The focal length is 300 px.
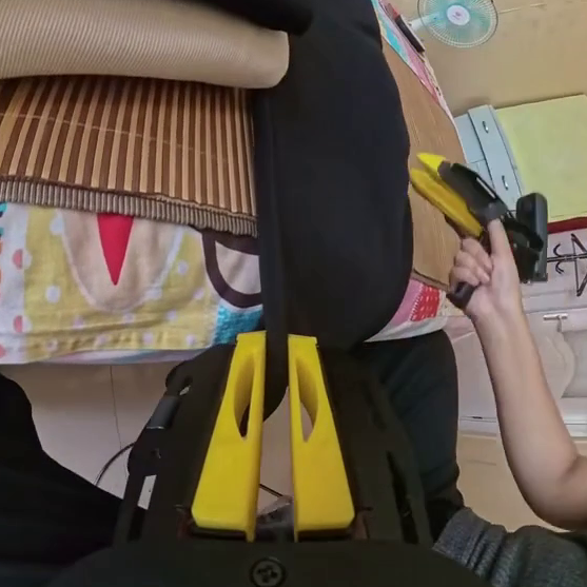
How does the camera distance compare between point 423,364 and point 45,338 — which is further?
point 423,364

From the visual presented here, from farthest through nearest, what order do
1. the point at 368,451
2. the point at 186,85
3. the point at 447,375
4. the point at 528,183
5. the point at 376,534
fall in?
the point at 528,183
the point at 447,375
the point at 186,85
the point at 368,451
the point at 376,534

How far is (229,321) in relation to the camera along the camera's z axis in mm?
214

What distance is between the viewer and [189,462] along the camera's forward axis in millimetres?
65

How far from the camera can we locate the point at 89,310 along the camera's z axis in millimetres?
143

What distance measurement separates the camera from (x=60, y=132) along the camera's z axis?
0.12 m

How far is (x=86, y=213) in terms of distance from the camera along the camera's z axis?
13.4 cm

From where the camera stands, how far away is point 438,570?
37mm

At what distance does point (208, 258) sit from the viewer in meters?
0.19

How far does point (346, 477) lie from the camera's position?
0.209ft

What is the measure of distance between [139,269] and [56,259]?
1.90 inches

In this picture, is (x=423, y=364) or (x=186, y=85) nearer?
(x=186, y=85)

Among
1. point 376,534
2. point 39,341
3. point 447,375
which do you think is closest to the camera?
point 376,534

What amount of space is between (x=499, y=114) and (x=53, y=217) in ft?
8.44

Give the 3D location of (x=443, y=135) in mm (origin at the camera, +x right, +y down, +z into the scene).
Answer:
(520, -569, 909)

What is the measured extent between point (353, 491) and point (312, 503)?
11mm

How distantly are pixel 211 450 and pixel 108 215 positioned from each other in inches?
5.45

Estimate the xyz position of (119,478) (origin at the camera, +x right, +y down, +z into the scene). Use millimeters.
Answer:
(-471, 481, 607)

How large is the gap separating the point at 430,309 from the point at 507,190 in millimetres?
1849

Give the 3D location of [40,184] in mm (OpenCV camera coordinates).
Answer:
(-125, -61, 113)

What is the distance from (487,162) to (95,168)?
92.55 inches

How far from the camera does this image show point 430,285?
48.5cm
